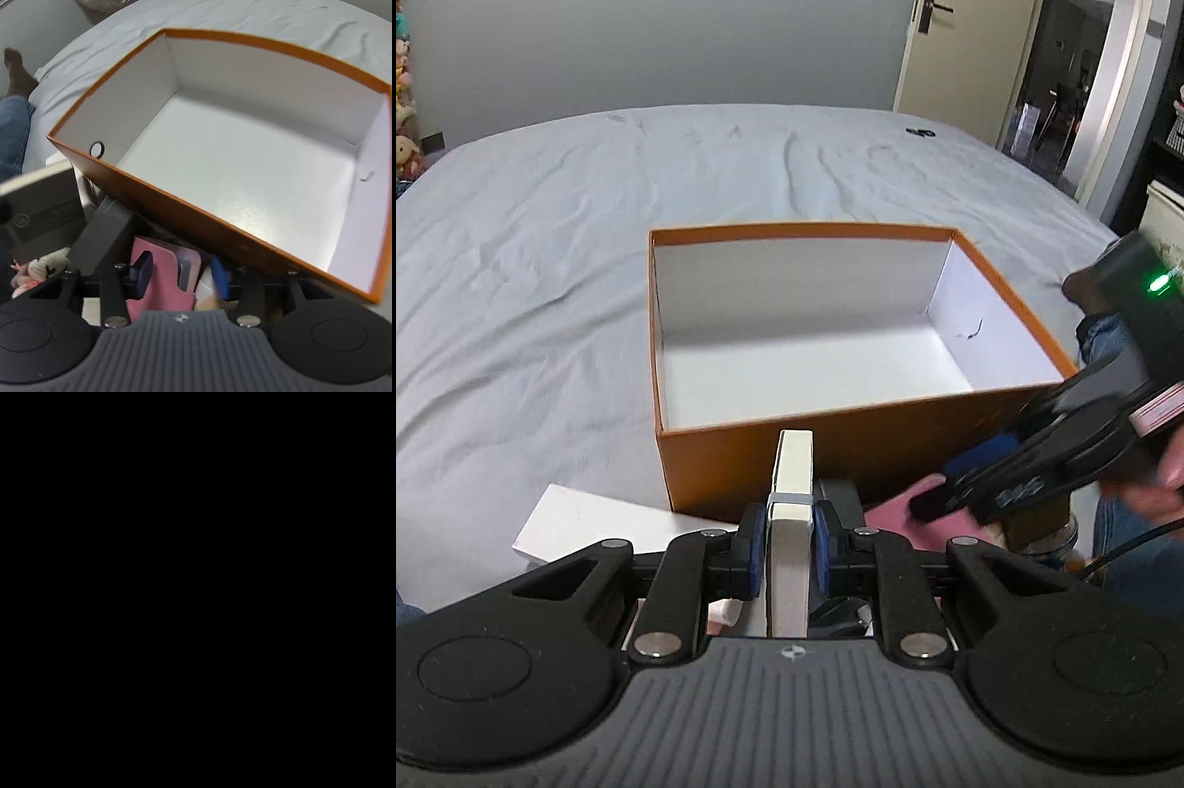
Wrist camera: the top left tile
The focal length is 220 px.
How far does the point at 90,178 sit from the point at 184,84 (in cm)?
20.8

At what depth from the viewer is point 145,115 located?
300mm

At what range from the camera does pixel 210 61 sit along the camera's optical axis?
0.848 ft

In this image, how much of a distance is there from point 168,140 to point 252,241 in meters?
0.22

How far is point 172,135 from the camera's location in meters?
0.30

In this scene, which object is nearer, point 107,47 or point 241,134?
point 241,134

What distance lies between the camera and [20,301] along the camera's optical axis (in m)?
0.05

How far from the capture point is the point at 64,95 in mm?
409

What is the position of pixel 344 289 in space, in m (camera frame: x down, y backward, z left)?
(0.047, -0.088, -0.077)

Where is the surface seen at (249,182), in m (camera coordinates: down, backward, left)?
(-0.015, -0.250, -0.060)

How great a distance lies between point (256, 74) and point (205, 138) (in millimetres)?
109

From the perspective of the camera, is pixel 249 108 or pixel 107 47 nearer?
pixel 249 108

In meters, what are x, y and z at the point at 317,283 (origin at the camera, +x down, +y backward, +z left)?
(0.034, -0.074, -0.049)

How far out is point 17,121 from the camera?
357 millimetres

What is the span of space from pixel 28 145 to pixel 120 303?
48.1 centimetres

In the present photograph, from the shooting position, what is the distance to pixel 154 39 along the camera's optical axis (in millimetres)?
240

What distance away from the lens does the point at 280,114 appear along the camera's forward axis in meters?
0.28

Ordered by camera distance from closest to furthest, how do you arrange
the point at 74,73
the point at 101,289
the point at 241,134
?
the point at 101,289, the point at 241,134, the point at 74,73

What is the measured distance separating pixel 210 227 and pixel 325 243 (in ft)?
0.48

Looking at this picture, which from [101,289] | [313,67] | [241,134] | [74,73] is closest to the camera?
[101,289]

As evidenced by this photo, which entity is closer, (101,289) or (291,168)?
(101,289)

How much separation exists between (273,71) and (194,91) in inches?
5.41

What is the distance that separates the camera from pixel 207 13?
1.555 ft
